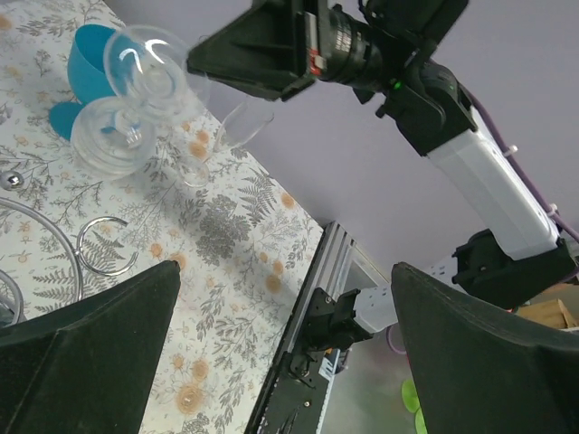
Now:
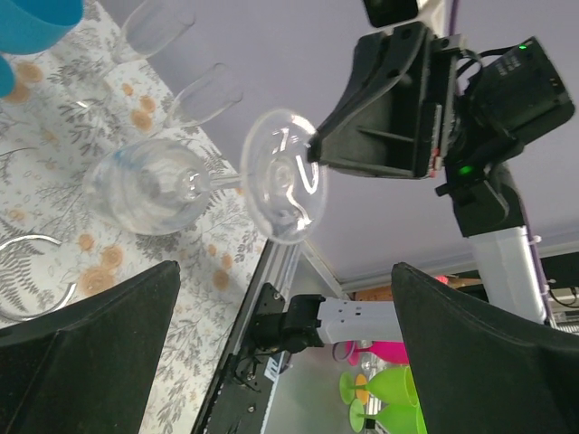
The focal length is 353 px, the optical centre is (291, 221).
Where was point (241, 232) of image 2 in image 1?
[290, 242]
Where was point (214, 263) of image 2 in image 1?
[266, 269]
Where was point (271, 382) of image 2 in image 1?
[327, 381]
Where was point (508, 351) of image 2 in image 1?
on the gripper
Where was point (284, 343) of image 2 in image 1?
[333, 339]
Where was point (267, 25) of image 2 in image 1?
hidden
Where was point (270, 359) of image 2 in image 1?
[324, 359]
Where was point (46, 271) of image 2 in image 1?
[127, 271]
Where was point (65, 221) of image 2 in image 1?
[140, 233]
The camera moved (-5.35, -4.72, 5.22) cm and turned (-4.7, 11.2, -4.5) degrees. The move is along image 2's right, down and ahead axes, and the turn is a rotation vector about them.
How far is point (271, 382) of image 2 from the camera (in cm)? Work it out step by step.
Match in image 1: (327, 381)
Lens distortion: small
Corrected for the turn = (327, 381) rotated by (4.7, -11.2, 4.5) degrees = (247, 347)
Parallax in y = 347 − 382 = -35 px
Pixels from centre = 347 − 221 = 126 px
Depth = (focal length × move down − pixels from centre × move ahead) / parallax = (353 × (-4.72) − 126 × 5.22) / (-35) = (-1666.16 − 657.72) / (-35) = -2323.88 / (-35) = 66.4 cm
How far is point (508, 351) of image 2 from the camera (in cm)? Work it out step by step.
Match in image 1: it moves with the camera, so can't triangulate
Estimated depth ≈ 7.0 cm
